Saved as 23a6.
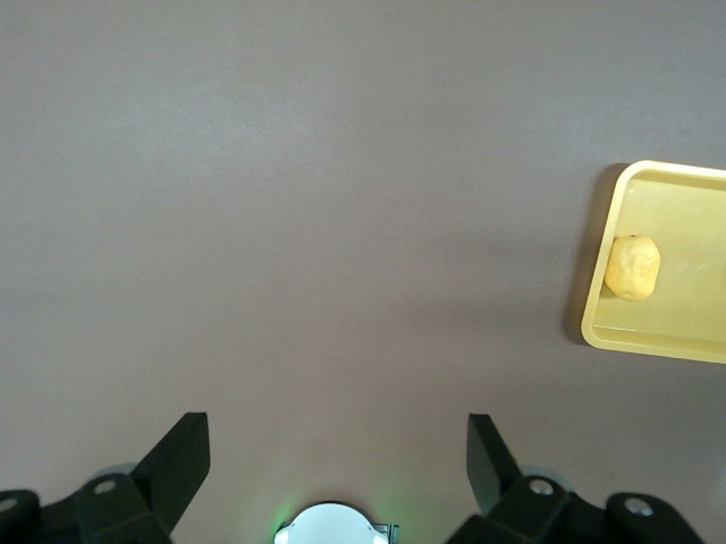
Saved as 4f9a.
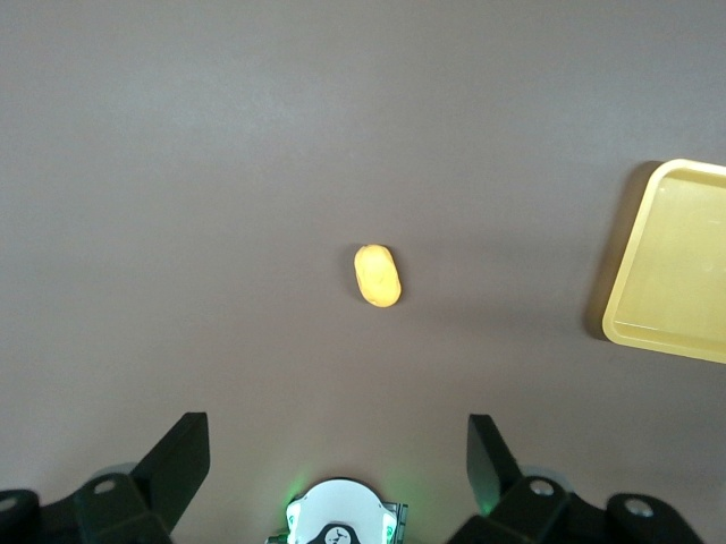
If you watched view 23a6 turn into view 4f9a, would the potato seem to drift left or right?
Left
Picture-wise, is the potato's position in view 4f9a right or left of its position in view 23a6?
Left
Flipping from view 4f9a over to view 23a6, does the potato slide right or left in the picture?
Right
